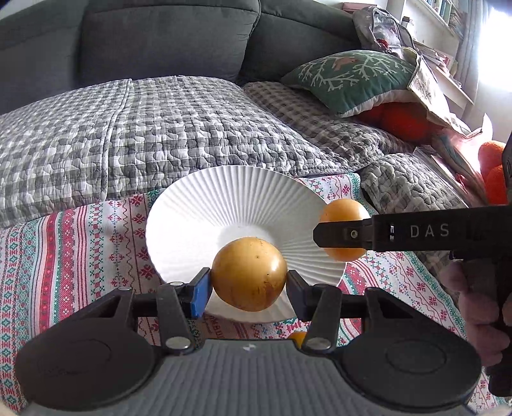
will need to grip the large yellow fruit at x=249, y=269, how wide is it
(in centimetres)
4.4 cm.
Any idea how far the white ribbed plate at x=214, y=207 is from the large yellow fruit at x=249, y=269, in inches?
6.5 in.
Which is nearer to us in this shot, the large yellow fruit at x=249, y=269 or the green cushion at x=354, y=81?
The large yellow fruit.
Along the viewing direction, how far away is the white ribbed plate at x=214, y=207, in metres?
0.284 m.
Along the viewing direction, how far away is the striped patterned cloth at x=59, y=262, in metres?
0.205 m.
